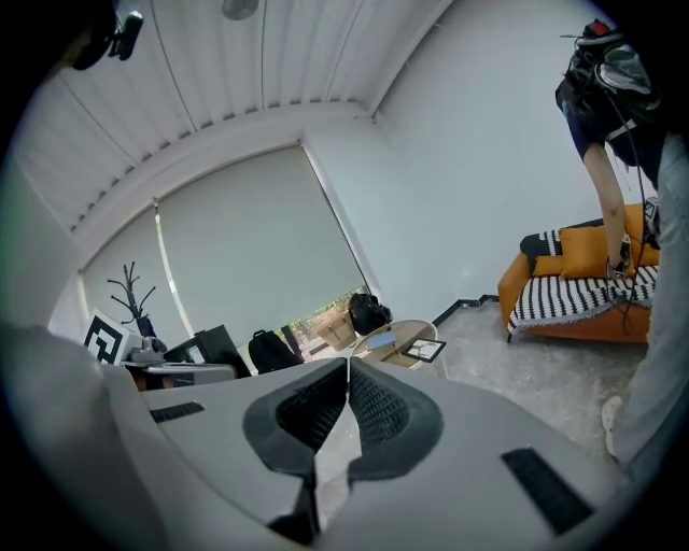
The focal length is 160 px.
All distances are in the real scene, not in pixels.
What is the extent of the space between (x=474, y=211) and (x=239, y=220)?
2.415 m

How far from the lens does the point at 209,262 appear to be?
129.9cm

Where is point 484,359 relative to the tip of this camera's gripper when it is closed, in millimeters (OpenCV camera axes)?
(1103, 608, 872)

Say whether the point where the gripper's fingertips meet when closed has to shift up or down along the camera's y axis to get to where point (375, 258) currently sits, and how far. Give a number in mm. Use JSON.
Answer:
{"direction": "up", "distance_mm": 228}

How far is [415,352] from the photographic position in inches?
33.51

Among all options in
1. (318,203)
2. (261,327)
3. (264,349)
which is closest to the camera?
(264,349)

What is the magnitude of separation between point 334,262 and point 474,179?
1683mm

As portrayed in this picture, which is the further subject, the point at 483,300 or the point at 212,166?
the point at 483,300

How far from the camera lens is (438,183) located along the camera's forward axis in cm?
158.9

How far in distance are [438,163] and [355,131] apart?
107.6 centimetres

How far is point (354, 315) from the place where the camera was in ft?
4.886

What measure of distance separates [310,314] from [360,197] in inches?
51.96

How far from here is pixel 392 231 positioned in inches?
65.42

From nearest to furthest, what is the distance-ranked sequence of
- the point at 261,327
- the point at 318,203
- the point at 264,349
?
the point at 264,349 → the point at 261,327 → the point at 318,203

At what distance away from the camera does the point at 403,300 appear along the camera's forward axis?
1.641 metres

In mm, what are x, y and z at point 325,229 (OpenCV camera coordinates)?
(-222, -497, 1676)

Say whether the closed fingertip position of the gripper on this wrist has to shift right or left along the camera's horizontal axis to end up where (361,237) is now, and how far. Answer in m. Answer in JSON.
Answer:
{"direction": "right", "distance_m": 0.147}

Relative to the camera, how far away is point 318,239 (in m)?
1.645

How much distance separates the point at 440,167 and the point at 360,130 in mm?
1104

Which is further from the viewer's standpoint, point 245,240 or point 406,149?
point 406,149

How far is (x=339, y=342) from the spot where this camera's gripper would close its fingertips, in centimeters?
148.0

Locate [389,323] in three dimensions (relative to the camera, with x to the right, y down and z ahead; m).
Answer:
(0.410, 0.452, 1.515)

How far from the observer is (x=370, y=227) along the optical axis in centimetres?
158.4

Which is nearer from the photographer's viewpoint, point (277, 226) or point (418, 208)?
point (277, 226)

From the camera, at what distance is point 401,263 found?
1.664 metres

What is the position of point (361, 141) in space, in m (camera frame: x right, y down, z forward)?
(0.177, -1.650, 1.651)

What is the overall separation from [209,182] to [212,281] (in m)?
1.083
